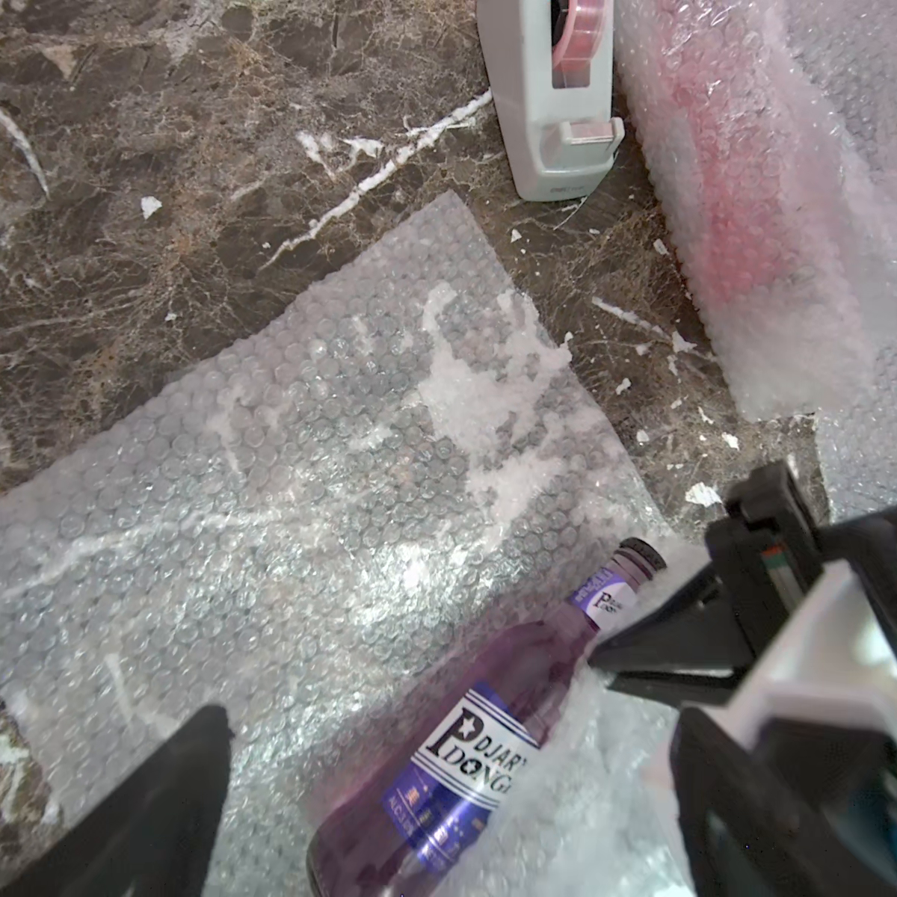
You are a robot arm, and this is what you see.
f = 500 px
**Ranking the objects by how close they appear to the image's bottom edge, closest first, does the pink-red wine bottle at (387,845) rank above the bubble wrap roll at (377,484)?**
yes

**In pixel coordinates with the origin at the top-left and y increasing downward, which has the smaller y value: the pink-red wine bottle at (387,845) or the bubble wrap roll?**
the bubble wrap roll

